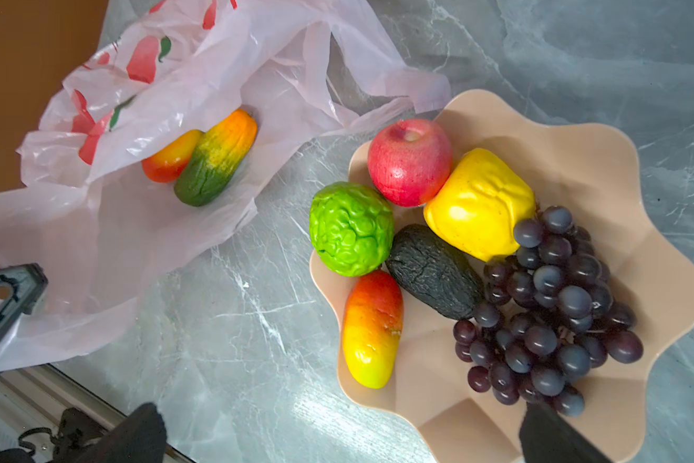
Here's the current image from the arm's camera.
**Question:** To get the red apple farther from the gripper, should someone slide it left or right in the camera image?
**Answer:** Right.

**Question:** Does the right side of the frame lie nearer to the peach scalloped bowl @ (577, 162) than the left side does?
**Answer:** Yes.

